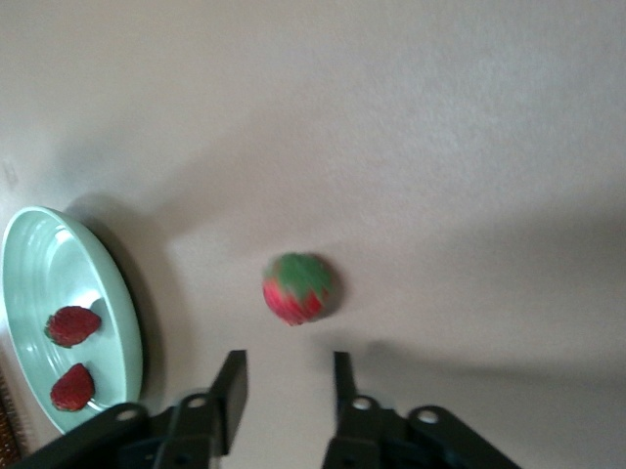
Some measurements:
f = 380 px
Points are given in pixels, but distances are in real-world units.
The Euclidean distance from the spot at pixel column 361, row 268 to the spot at pixel column 247, row 243 measures three inches.
The distance of the spot at pixel column 130, row 435 from the spot at pixel column 367, row 120 is about five inches.
From where the picture was taken, the spot at pixel column 287, row 150 is about seven inches away.
In this image, the depth of the spot at pixel column 361, row 268 is roughly seven inches.
Relative to the camera, the spot at pixel column 247, row 243 sits at a depth of eight inches.
Measured from the camera, the spot at pixel column 130, row 435 is four inches away.
The z-distance from the camera to the spot at pixel column 367, row 120 is six inches.
